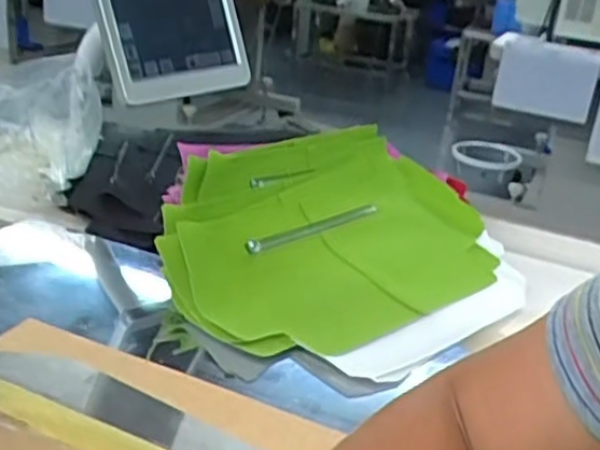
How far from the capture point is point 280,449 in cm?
45.1

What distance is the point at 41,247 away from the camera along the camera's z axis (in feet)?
2.58

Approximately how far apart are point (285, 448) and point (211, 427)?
4.8 centimetres

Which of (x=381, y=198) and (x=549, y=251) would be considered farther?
(x=549, y=251)

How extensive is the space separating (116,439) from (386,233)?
32.8 cm

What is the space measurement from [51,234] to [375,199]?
1.091 feet

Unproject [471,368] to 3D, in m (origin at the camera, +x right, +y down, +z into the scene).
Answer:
(0.085, 0.071, 0.375)

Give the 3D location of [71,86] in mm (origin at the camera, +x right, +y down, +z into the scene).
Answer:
(-255, -155, 842)

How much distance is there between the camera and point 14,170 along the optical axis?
0.78 m

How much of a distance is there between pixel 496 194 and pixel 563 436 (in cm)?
259.5

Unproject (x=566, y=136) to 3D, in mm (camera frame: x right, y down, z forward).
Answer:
(899, -300, 2559)

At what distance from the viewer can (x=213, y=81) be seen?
75.2 centimetres

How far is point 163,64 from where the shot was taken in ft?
2.33

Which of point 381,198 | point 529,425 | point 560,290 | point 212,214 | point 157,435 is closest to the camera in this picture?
point 529,425

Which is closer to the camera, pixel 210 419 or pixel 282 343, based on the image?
pixel 210 419

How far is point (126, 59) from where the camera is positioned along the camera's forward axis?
2.302 ft

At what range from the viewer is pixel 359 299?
25.15 inches

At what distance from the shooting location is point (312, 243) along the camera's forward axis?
655mm

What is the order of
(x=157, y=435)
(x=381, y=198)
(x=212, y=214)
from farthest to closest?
(x=381, y=198) → (x=212, y=214) → (x=157, y=435)

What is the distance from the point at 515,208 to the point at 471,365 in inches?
99.23

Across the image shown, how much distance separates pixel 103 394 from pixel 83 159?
15.92 inches

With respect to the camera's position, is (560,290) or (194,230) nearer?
(194,230)

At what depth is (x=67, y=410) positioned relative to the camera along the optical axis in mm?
464
